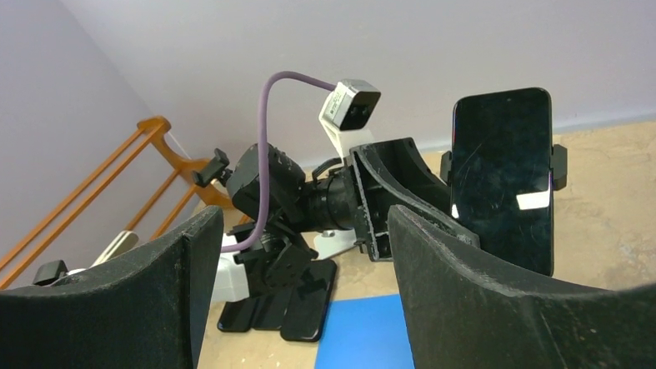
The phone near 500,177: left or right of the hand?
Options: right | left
right

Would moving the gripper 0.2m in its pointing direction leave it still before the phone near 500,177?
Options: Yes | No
No

